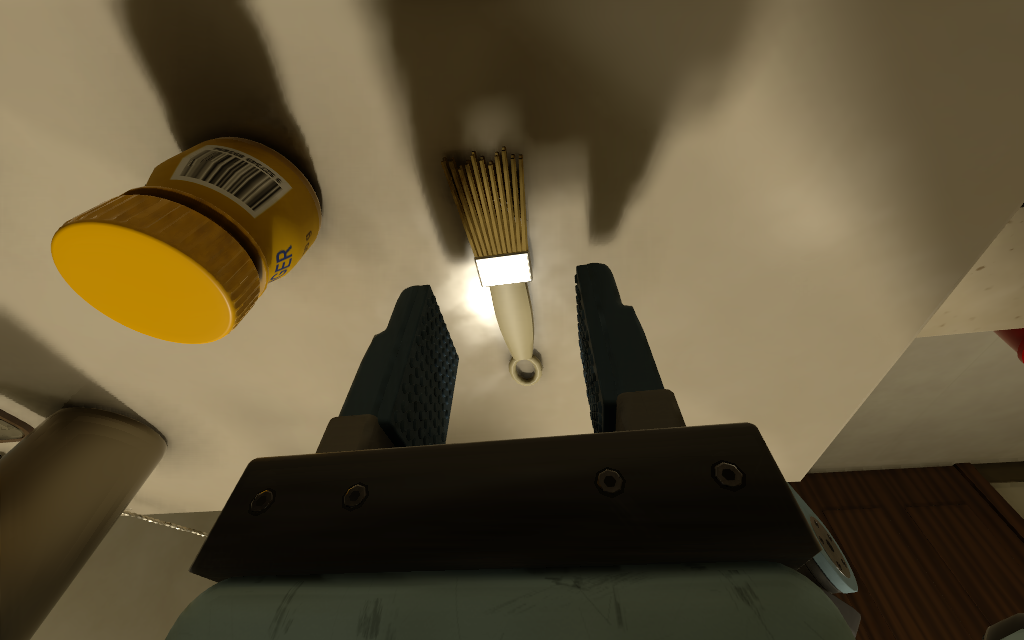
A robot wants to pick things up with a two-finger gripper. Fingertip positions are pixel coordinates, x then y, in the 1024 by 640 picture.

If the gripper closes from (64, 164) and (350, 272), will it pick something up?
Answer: Yes

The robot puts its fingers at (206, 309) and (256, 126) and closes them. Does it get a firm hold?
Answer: Yes

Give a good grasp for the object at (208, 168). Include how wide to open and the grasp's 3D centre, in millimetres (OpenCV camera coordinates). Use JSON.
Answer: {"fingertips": [[108, 138], [307, 297]], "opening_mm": 63, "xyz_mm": [-90, -28, 115]}

